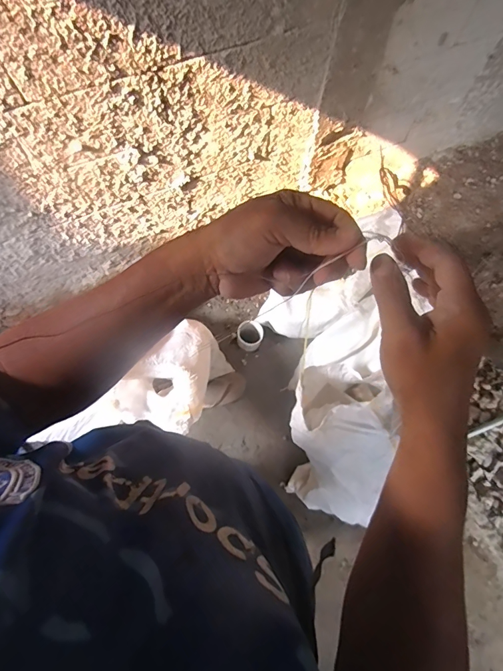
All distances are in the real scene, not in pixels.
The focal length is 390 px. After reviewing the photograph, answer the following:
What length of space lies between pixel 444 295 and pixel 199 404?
2.777 ft

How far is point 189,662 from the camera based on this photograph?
180mm

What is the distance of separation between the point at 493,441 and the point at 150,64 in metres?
1.53

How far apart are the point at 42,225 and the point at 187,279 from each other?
1.06 metres

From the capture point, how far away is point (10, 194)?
3.326ft

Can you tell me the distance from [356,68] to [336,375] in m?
0.84

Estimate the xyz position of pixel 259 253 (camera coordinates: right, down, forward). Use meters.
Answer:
(0.005, -0.059, 0.279)

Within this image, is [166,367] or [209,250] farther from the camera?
[166,367]

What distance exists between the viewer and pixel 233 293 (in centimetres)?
32.3

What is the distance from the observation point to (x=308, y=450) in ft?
3.48

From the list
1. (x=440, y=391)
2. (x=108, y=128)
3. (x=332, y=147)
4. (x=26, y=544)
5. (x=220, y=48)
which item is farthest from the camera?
(x=332, y=147)

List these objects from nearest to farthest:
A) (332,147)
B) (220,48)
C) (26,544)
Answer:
(26,544)
(220,48)
(332,147)

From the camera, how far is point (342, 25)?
928 mm

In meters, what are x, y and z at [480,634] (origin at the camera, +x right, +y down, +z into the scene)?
(0.725, 0.944, 1.238)

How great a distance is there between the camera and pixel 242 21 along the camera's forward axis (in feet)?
2.74

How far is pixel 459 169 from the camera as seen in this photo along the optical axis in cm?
168.2

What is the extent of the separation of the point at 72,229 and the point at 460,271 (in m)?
1.23

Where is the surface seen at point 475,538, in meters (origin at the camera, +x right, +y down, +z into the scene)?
(0.746, 0.677, 1.304)

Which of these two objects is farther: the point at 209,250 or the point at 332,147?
the point at 332,147

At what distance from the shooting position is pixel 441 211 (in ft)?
5.27

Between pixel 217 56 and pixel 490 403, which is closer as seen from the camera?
pixel 217 56

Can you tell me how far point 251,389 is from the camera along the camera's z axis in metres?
1.41

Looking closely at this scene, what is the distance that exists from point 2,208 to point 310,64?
887mm
